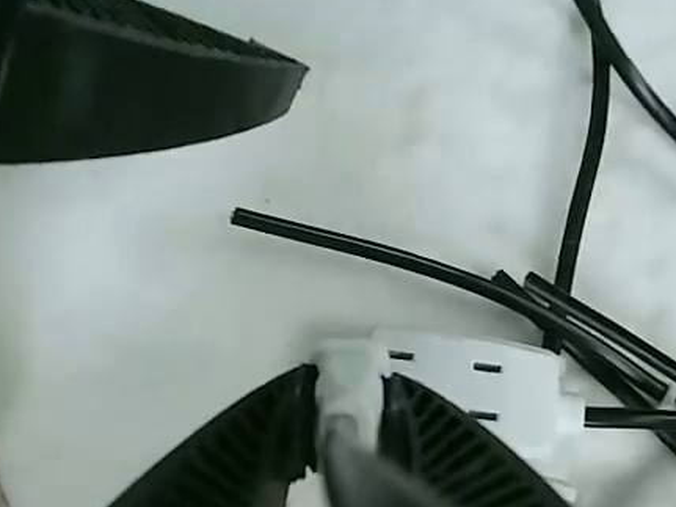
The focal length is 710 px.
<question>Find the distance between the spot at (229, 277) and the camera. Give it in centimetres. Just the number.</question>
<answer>20.3</answer>
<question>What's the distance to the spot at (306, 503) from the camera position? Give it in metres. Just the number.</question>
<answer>0.185</answer>
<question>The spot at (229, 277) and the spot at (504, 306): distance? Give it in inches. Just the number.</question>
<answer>3.1</answer>
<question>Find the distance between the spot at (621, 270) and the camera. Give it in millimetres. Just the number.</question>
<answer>202</answer>
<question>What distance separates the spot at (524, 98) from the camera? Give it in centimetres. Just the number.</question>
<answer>21.9</answer>
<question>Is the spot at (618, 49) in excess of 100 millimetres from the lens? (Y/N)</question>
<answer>Y</answer>
